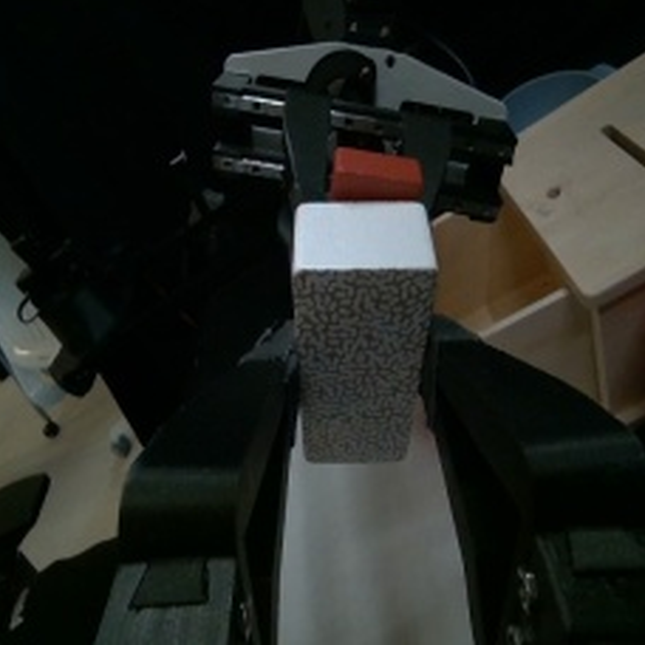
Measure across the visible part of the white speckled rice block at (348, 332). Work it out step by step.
Actual size: about 3.4 cm
Opposite edges: (298, 332), (425, 332)
Size in pixels = 425 - 298 = 127 px
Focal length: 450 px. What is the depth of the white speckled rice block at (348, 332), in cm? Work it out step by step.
Depth = focal length * actual size / size in pixels = 450 * 3.4 / 127 = 12.0 cm
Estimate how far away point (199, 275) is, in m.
0.762
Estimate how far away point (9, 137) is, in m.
0.600
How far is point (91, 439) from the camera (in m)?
1.816
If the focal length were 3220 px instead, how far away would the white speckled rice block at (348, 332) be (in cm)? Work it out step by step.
Depth = focal length * actual size / size in pixels = 3220 * 3.4 / 127 = 86.2 cm
